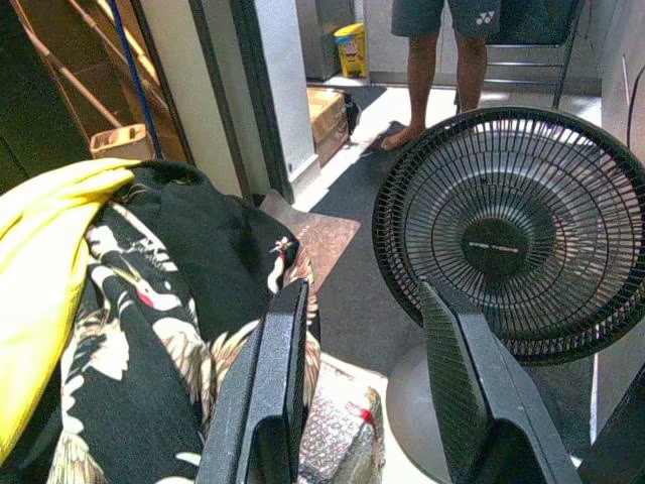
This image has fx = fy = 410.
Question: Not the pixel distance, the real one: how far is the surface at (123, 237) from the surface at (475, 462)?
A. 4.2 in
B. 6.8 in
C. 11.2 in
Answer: C.

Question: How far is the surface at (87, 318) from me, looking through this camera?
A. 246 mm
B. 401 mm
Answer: A.

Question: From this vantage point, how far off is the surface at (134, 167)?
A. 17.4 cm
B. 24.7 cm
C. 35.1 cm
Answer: C.

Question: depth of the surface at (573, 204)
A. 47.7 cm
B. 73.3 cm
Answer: A.

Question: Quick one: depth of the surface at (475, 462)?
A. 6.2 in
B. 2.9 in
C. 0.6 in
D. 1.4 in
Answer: B.

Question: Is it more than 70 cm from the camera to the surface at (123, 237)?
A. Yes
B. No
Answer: B.

